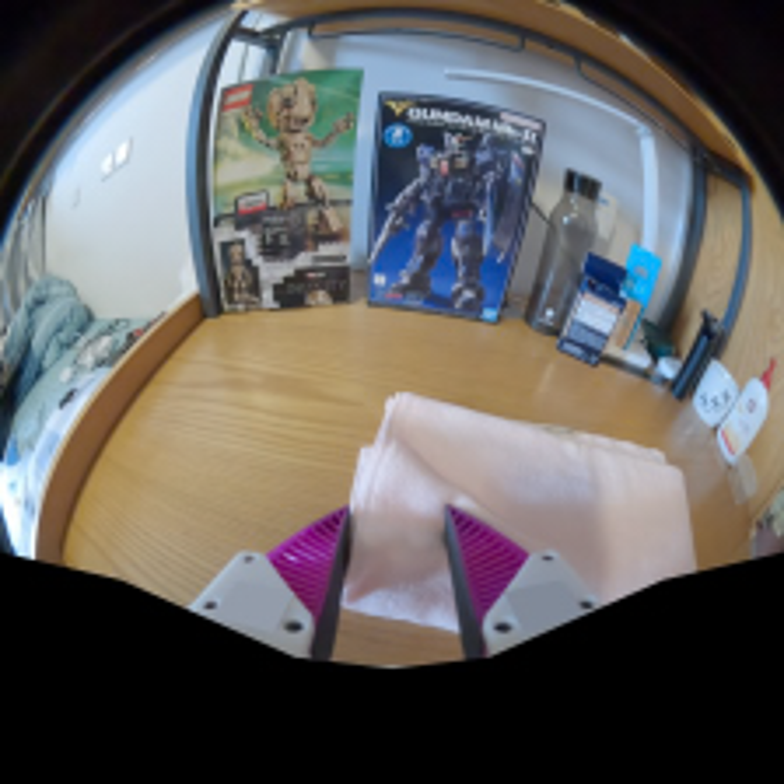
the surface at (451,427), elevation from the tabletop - 0.02m
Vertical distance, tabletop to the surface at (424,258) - 0.08m
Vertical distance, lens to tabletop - 0.21m
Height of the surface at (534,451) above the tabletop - 0.02m
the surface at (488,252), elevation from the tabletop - 0.11m
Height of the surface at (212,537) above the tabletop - 0.00m
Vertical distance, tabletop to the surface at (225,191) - 0.18m
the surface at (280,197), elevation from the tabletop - 0.16m
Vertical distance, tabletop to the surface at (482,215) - 0.15m
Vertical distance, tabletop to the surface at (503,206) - 0.17m
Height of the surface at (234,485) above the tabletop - 0.00m
